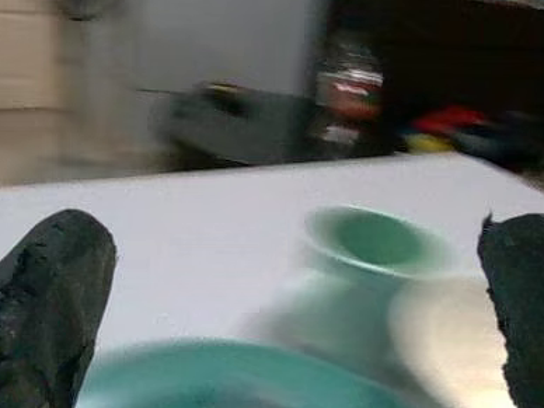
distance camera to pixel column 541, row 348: 8.3 cm.
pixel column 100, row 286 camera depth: 9.3 cm.
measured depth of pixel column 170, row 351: 27.8 cm.
